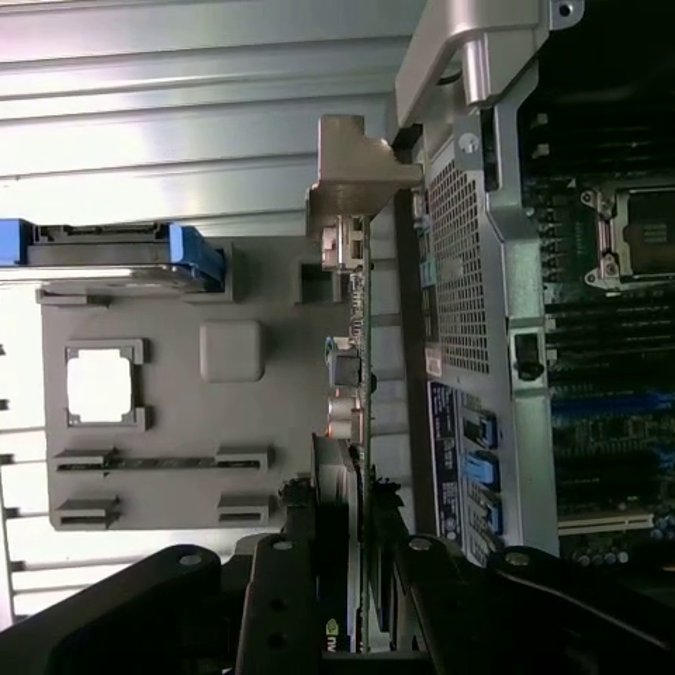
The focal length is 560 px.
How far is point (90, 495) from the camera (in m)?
0.395
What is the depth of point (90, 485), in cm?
39.4
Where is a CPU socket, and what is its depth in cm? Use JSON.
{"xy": [656, 224], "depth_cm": 37.8}
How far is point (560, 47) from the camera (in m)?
0.294
